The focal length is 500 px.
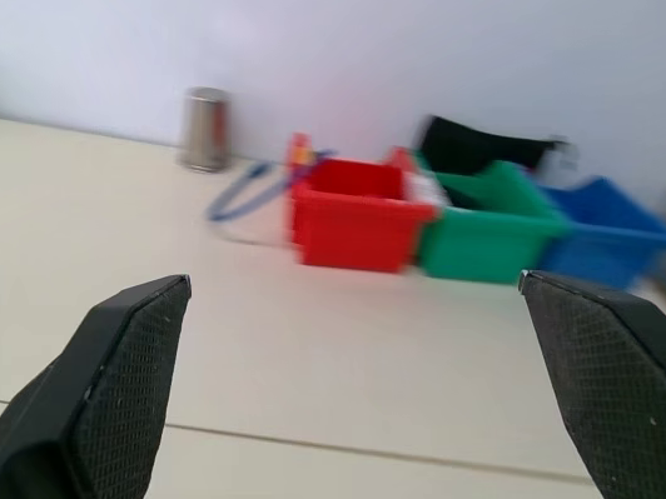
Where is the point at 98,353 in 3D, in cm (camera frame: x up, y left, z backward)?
(-1.4, 3.2, -6.6)

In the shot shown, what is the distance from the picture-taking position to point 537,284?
10.1 cm

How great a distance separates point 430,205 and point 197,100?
28.9 centimetres

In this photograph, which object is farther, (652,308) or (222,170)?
(222,170)

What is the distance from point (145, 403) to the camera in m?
0.08

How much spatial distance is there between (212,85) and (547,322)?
55.4cm

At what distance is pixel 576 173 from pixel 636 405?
2.154 feet

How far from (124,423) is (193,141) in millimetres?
538

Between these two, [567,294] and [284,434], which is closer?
[567,294]

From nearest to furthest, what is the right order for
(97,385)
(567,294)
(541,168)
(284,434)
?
(97,385)
(567,294)
(284,434)
(541,168)

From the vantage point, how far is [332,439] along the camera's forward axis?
11.98 inches

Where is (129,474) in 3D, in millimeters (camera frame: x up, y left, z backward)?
(-33, 29, -70)

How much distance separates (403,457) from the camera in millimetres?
306

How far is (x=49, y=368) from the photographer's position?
0.07m

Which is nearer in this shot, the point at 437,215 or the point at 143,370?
the point at 143,370

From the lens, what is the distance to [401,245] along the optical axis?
18.48 inches

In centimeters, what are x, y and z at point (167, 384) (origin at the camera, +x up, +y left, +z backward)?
(-2.5, 3.0, -8.9)

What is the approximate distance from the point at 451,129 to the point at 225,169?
0.912 ft

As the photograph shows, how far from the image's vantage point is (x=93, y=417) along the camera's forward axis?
0.06m

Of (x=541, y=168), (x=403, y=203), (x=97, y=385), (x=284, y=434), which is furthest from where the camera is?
(x=541, y=168)

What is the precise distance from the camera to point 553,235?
1.609 ft

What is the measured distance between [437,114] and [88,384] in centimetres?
59.5

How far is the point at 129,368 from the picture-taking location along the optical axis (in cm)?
7.0
